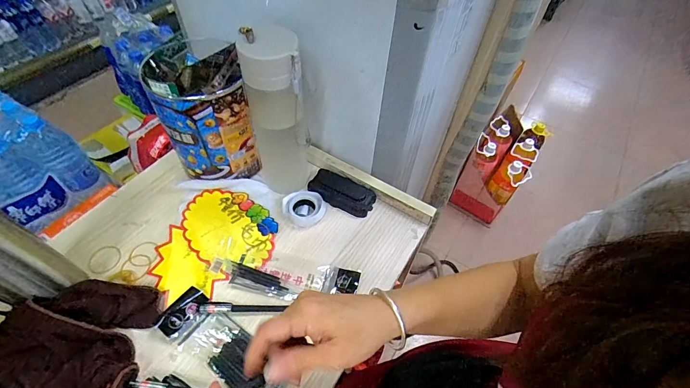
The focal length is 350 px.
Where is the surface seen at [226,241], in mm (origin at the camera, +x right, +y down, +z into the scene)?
(-173, 69, 509)

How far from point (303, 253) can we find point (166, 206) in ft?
0.747

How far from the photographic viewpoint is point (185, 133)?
47.6 cm

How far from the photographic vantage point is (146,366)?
413mm

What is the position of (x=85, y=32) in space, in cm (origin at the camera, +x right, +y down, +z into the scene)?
(-117.0, -72.8, 157.0)

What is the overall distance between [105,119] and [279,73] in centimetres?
176.7

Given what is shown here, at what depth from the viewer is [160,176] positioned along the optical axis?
0.566 metres

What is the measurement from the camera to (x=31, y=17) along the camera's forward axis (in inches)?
56.34

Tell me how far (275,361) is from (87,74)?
191.3 cm

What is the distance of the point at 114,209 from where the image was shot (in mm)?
537

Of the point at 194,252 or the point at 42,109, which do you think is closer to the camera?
the point at 194,252

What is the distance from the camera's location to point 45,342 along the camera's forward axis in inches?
14.75

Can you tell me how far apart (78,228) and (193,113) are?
0.849ft

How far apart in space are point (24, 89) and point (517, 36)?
1908 mm

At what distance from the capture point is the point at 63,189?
844mm

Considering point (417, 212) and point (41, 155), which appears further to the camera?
point (41, 155)

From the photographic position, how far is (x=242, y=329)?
442mm

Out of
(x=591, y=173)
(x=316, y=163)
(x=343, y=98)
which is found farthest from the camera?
(x=591, y=173)

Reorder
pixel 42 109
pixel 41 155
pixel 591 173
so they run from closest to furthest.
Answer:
pixel 41 155 → pixel 42 109 → pixel 591 173

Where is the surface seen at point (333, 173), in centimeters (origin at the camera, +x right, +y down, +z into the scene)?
(-2.0, -3.5, 59.0)

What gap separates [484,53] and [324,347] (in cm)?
61.0

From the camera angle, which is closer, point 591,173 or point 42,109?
point 42,109

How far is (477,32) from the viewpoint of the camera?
57.6 cm
